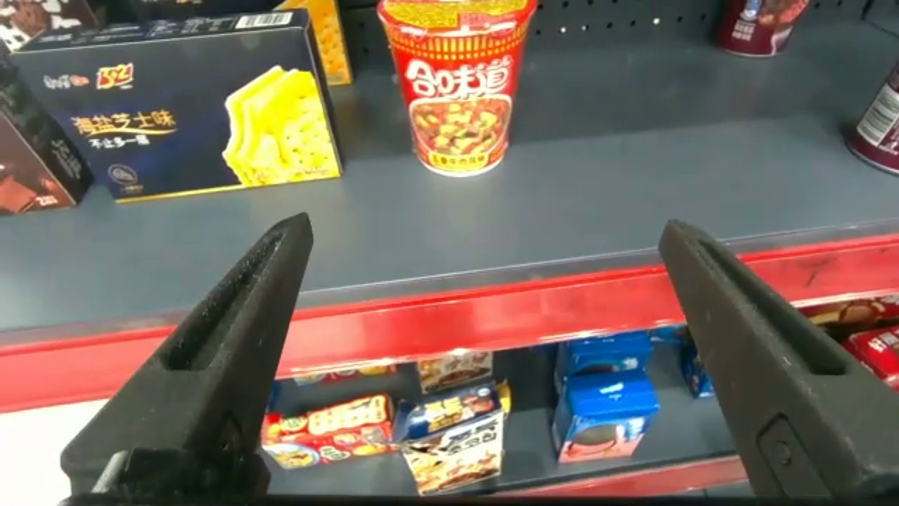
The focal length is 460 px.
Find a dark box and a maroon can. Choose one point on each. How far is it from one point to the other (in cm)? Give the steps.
Dark box: at (188, 104), depth ≈ 27.1 cm
Maroon can: at (745, 33), depth ≈ 42.2 cm
Difference across the image ≈ 44.5 cm
Depth difference = 42.2 - 27.1 = 15.1 cm
Straight-line distance = √(difference across the image² + depth difference²) = √(44.5² + 15.1²) = 47.0 cm
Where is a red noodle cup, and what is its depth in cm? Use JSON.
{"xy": [457, 40], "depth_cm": 24.3}
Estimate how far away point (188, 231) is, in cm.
29.5
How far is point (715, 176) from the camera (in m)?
0.319
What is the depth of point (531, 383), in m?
0.655
